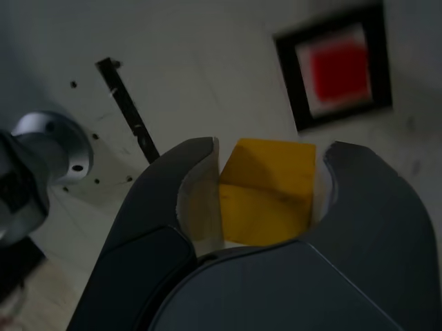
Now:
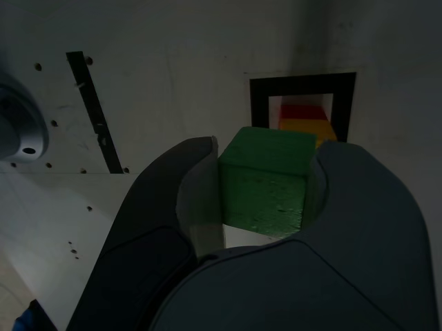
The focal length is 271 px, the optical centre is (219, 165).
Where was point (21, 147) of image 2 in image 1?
[70, 166]
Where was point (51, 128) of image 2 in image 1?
[93, 142]
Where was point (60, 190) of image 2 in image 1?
[111, 204]
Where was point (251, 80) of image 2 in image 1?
[276, 40]
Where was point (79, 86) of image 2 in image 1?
[112, 92]
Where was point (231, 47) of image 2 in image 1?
[248, 11]
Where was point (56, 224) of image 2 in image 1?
hidden
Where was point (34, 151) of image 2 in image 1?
[81, 168]
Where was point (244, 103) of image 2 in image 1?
[273, 65]
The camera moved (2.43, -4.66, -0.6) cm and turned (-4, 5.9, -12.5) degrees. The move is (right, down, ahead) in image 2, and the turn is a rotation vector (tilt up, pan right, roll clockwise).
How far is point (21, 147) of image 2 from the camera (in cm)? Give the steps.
Match in image 1: (70, 166)
Lens distortion: small
Without the rotation = (70, 166) rotated by (4, -5.9, 12.5) degrees = (36, 109)
Parallax in y = 109 - 147 = -38 px
Pixels from centre = 109 - 165 = -56 px
Depth = (focal length * move down - pixels from centre * move ahead) / parallax = (271 * (-4.66) - (-56) * (-0.6)) / (-38) = (-1262.86 - 33.6) / (-38) = -1296.46 / (-38) = 34.1 cm
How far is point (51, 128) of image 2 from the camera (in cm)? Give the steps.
Match in image 1: (93, 142)
Lens distortion: small
Without the rotation = (93, 142) rotated by (4, -5.9, 12.5) degrees = (66, 89)
Parallax in y = 89 - 128 = -39 px
Pixels from centre = 89 - 165 = -76 px
Depth = (focal length * move down - pixels from centre * move ahead) / parallax = (271 * (-4.66) - (-76) * (-0.6)) / (-39) = (-1262.86 - 45.6) / (-39) = -1308.46 / (-39) = 33.6 cm
